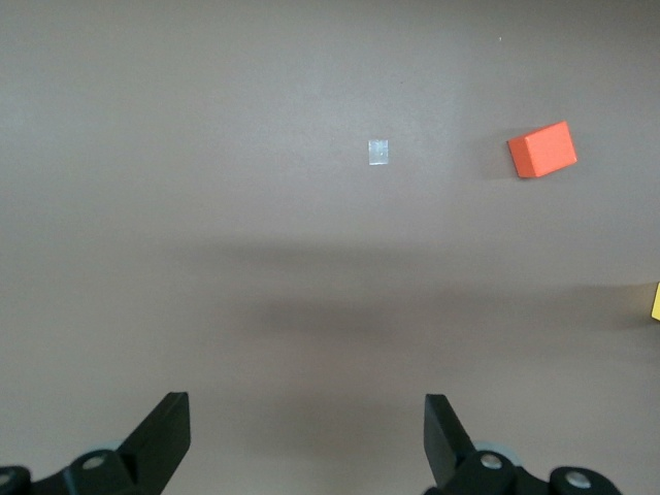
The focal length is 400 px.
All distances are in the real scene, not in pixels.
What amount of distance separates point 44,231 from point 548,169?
25.02 inches

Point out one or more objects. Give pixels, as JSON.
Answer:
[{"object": "yellow cube", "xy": [657, 301]}]

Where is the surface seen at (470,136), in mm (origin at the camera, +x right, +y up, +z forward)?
(171, 143, 495)

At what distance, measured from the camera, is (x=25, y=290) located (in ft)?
1.771

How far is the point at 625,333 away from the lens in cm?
53.9

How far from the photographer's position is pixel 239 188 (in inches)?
20.07

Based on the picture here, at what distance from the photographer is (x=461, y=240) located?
51.9cm

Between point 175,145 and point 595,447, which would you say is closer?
point 175,145

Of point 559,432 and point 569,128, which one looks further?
point 559,432

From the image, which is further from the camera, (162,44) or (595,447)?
(595,447)

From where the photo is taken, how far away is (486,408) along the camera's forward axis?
1.842ft

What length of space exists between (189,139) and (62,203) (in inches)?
7.50

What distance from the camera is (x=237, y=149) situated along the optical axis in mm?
501

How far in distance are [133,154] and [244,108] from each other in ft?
0.505

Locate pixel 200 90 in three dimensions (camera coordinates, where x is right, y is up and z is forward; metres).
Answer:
(-0.163, 0.199, 0.488)

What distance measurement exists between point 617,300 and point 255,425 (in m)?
0.528

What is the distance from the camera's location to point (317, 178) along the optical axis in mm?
507

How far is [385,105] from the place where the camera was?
0.489 meters
